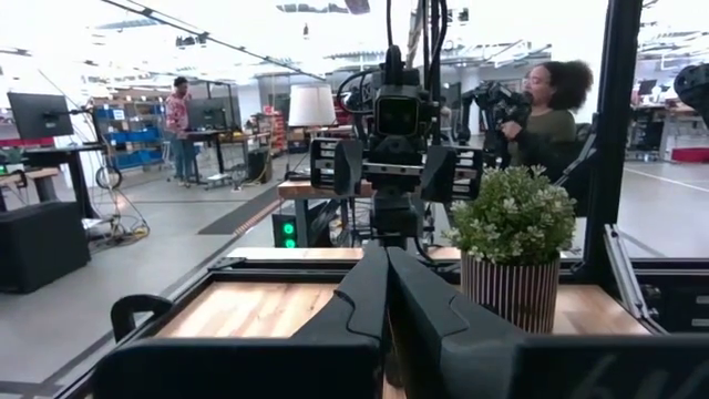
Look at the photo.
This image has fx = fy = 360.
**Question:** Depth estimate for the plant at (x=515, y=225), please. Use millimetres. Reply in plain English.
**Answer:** The camera is separated from the plant at (x=515, y=225) by 459 millimetres.

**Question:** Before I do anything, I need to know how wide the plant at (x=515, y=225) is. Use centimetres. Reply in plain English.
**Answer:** Measured across, the plant at (x=515, y=225) comes to 15.2 centimetres.

